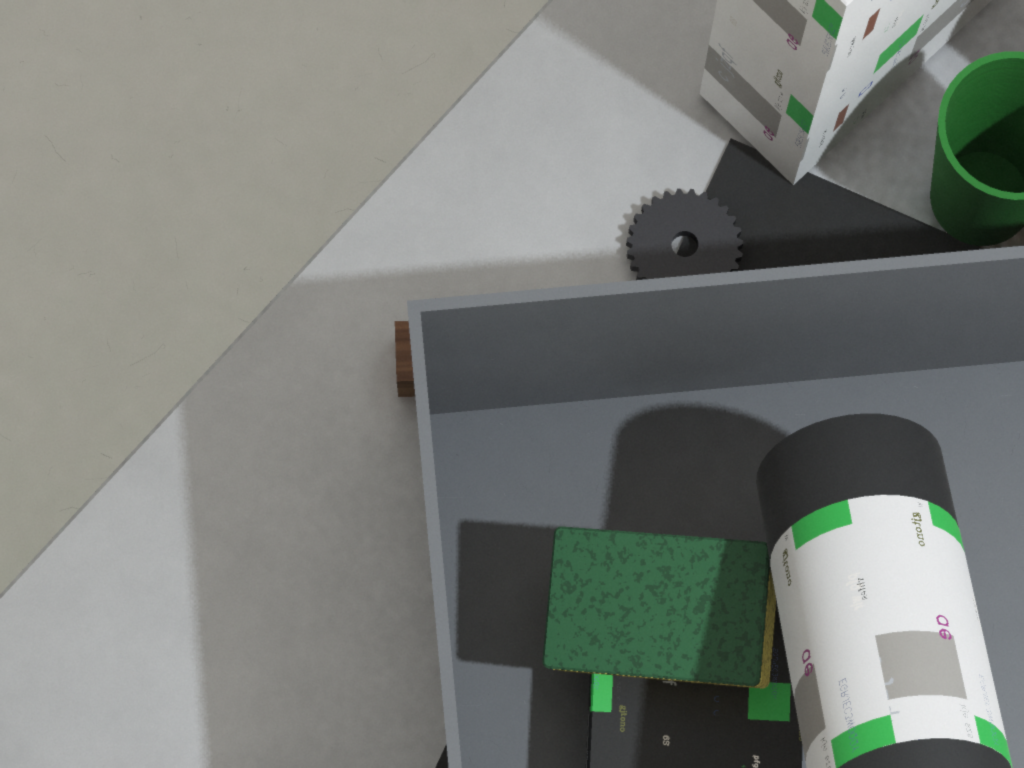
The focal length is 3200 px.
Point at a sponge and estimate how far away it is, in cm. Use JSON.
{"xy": [660, 607], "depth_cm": 129.4}
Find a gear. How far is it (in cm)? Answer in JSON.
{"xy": [683, 222], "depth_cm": 141.1}
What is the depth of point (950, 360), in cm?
138.9
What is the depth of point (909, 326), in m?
1.325
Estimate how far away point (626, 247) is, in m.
1.417
